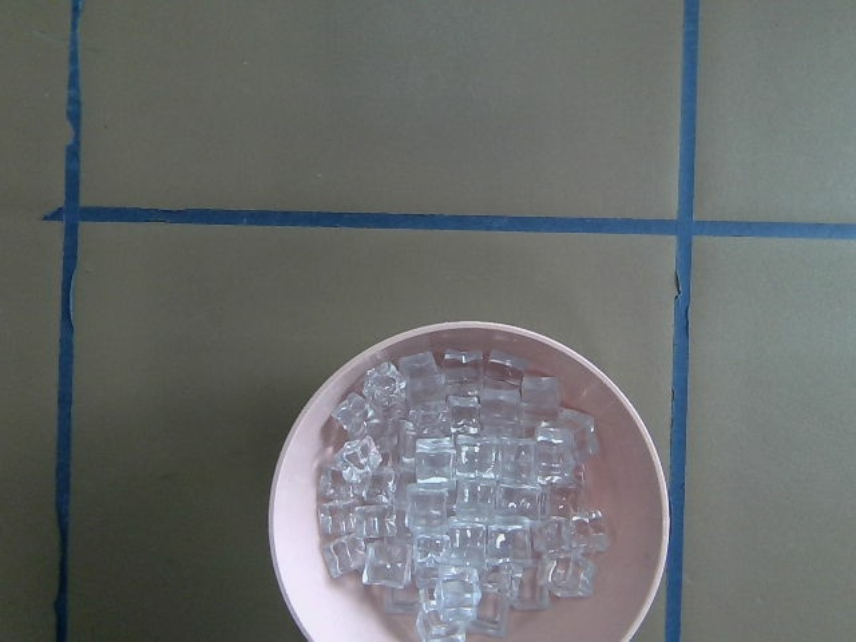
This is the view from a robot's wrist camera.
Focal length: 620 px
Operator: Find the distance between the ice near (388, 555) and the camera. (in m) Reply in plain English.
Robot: The camera sees the ice near (388, 555) at a depth of 0.355 metres.
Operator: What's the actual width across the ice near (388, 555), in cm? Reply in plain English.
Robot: The width across the ice near (388, 555) works out to 2.5 centimetres.
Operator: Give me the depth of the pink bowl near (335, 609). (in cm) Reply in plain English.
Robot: Seen from the camera, the pink bowl near (335, 609) lies at a depth of 34.3 centimetres.
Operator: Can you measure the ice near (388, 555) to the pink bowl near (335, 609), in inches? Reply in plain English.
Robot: The Euclidean distance from the ice near (388, 555) to the pink bowl near (335, 609) measures 1.6 inches.
